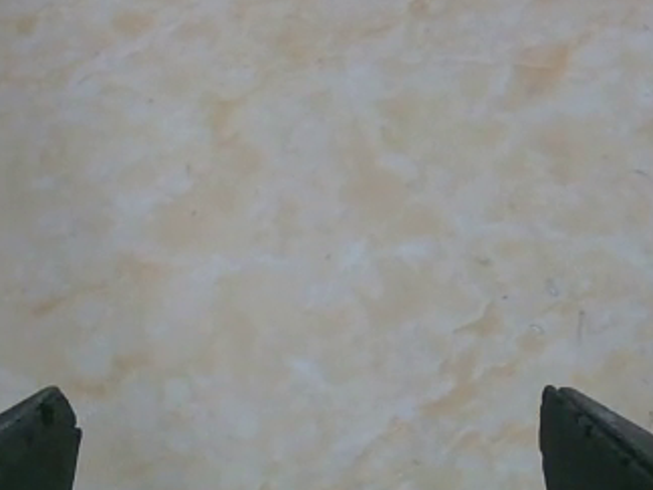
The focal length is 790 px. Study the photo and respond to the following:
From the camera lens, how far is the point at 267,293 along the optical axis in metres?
0.42

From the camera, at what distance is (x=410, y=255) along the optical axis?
0.43 metres

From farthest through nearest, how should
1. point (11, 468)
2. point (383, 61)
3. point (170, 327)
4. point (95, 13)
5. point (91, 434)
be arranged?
point (95, 13), point (383, 61), point (170, 327), point (91, 434), point (11, 468)

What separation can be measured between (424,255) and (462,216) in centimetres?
3.2

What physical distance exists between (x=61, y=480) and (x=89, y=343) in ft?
0.94

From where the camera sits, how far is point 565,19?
0.51 metres

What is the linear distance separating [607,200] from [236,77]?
0.23 metres

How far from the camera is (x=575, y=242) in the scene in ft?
1.40

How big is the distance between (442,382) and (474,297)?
5.1 cm

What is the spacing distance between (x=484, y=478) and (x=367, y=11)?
0.31 m

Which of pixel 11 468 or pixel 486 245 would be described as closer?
pixel 11 468

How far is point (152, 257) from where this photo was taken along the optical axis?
1.436 ft

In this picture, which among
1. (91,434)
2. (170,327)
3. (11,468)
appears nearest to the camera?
(11,468)

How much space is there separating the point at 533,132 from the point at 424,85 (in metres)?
0.07

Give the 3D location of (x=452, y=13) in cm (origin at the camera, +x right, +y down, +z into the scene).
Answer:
(8.0, -14.7, 51.7)

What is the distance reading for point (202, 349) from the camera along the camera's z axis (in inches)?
16.00

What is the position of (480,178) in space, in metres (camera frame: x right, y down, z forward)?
(0.086, -0.037, 0.450)

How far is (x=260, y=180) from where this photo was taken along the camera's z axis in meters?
0.46

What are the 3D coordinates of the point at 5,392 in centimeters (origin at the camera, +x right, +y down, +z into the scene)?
(-16.8, 7.7, 40.1)

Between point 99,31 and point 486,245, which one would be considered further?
point 99,31

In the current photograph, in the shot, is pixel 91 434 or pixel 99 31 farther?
pixel 99 31

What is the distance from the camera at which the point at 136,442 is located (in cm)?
38.3

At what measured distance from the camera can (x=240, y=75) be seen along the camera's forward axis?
502 millimetres
